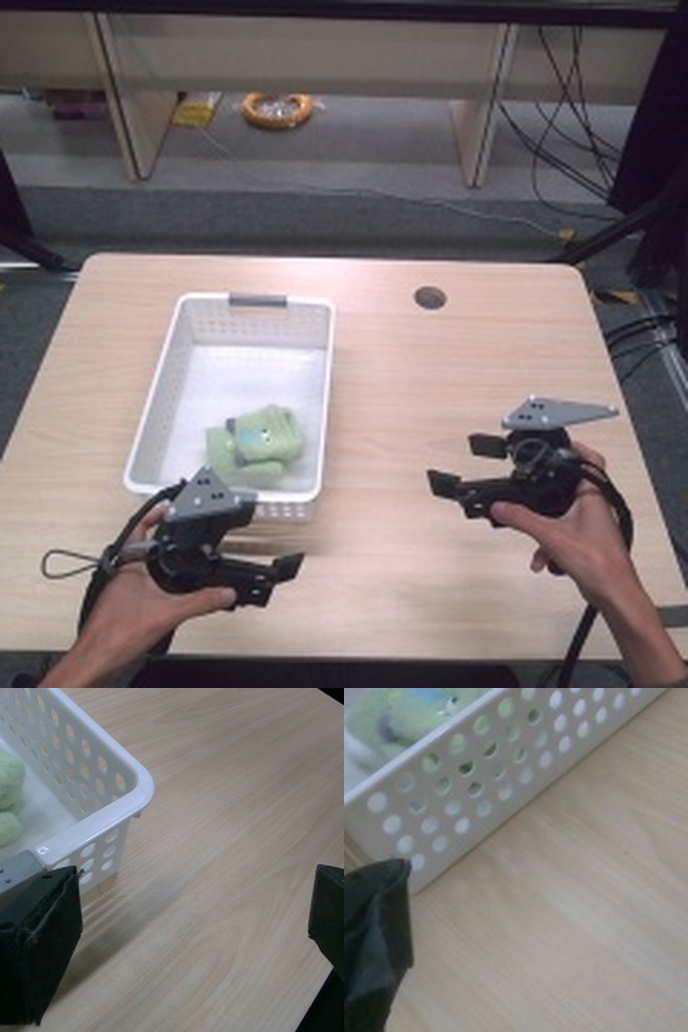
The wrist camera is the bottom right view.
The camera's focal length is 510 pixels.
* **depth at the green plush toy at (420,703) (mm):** 301
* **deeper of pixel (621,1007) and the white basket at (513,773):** white basket at (513,773)
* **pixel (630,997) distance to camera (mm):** 215
